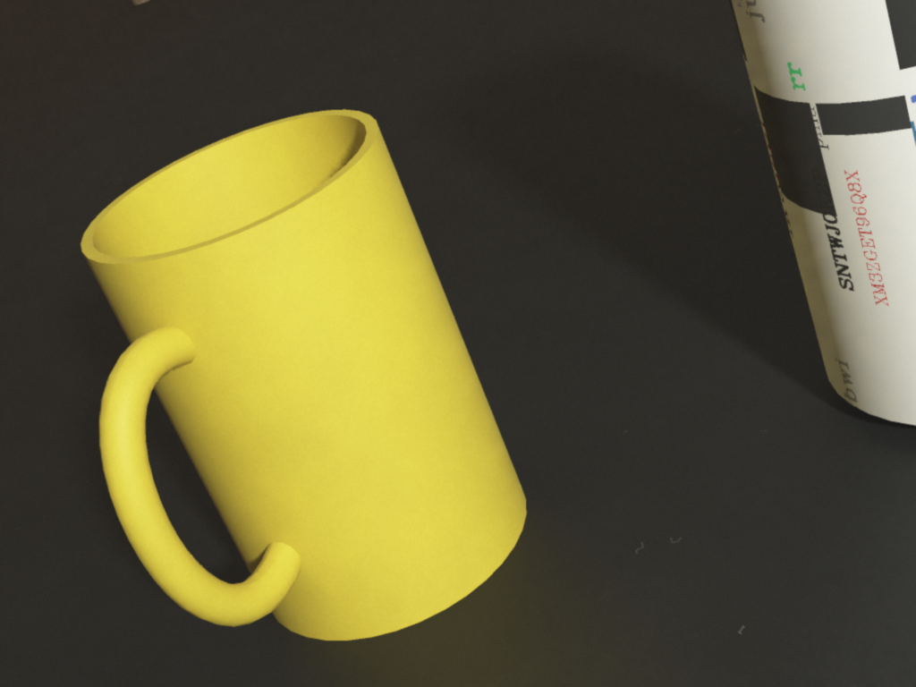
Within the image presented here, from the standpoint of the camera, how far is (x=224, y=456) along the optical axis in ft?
1.11

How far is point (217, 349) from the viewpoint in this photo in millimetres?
318

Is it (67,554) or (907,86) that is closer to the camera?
(907,86)

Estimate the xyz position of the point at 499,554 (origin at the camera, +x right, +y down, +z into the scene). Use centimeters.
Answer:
(1.1, 5.5, 36.3)

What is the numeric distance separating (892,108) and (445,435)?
12.9 cm

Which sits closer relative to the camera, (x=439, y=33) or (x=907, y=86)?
(x=907, y=86)

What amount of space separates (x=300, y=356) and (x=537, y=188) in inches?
10.87

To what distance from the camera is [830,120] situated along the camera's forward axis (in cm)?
31.0

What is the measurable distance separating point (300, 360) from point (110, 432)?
46 millimetres

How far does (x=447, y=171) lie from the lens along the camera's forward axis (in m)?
0.63

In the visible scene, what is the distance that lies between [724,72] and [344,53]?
33.0 cm

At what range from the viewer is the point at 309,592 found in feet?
1.16

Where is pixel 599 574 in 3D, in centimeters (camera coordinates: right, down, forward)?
(3.5, 5.7, 34.6)

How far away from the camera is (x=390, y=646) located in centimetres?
35.0

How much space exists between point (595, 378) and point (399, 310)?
0.12 meters

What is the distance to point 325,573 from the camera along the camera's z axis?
348 mm

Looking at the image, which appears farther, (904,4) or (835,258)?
(835,258)

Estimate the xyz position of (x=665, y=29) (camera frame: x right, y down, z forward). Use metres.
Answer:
(0.104, -0.157, 0.699)

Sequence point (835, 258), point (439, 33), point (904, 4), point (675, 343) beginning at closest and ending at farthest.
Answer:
point (904, 4)
point (835, 258)
point (675, 343)
point (439, 33)

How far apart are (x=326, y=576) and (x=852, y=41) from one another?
17.7cm

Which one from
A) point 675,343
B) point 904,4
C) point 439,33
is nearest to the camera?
point 904,4

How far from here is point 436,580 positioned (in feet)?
1.16

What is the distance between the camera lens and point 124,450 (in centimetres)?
30.1
